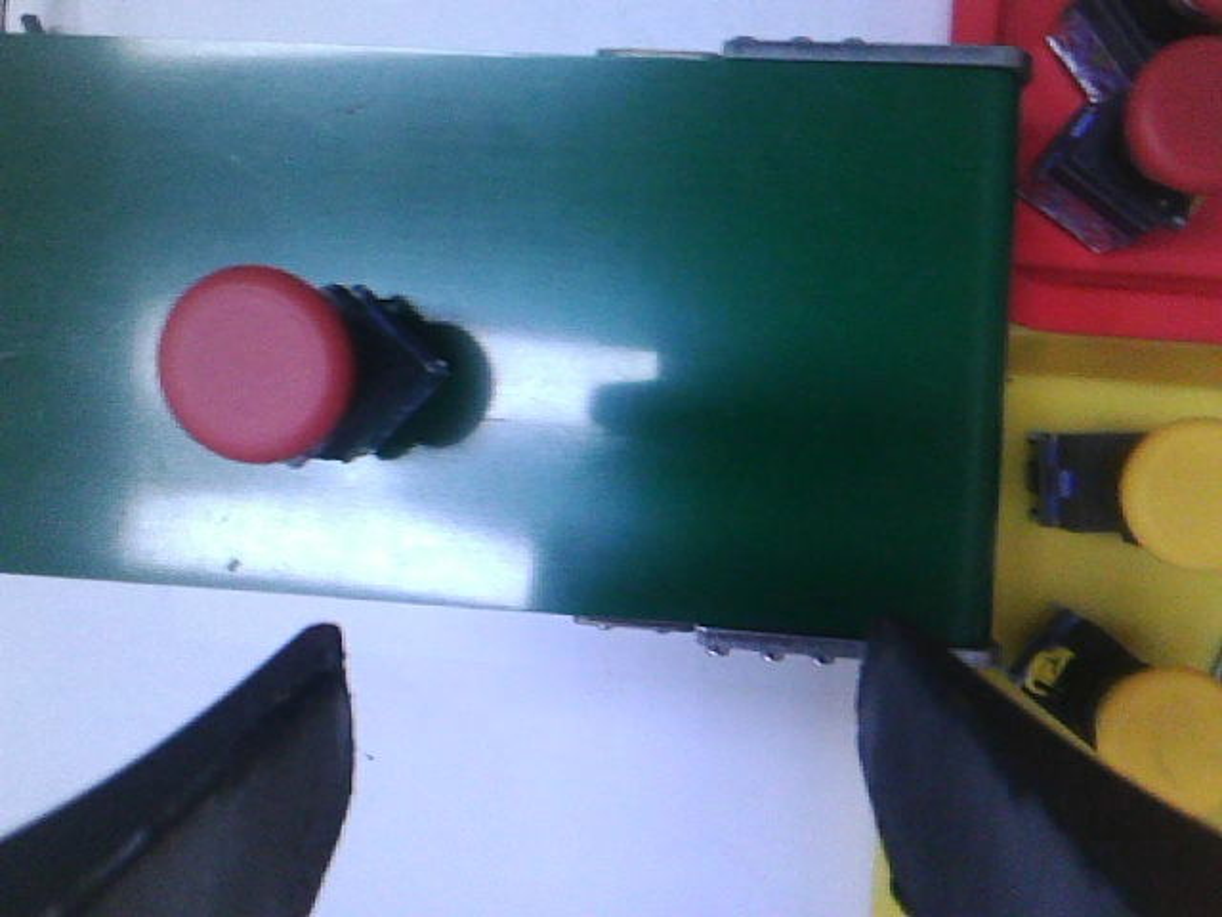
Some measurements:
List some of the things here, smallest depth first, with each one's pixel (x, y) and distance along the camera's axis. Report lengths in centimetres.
- red push button: [256, 363], 19.0 cm
- red push button: [1173, 117], 23.1 cm
- yellow push button: [1171, 484], 23.3 cm
- yellow push button: [1161, 728], 23.5 cm
- green metal tray: [739, 321], 24.7 cm

